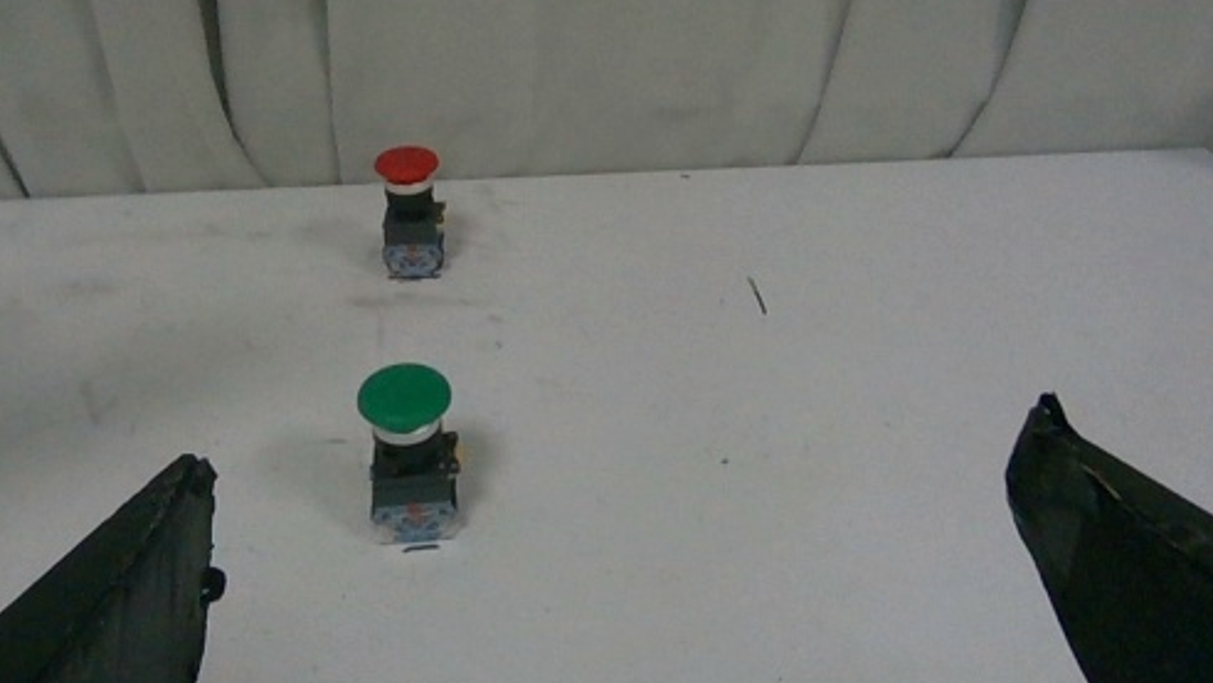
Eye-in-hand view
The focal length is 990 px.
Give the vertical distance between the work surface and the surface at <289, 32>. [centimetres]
Its height is 12.5 cm.
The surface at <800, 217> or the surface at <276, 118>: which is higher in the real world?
The surface at <276, 118> is higher.
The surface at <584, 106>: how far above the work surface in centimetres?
Its height is 6.0 cm.
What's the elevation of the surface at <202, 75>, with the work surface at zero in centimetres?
It's 10.0 cm up.
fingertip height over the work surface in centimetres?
The tips are 26.3 cm up.
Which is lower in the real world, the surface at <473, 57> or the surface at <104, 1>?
It's the surface at <473, 57>.
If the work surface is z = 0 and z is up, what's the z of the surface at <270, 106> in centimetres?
Its height is 7.1 cm.
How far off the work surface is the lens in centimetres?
It's 33.4 cm up.
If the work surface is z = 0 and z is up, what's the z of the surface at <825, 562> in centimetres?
Its height is 0.0 cm.
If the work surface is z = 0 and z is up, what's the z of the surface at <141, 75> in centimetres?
It's 10.2 cm up.
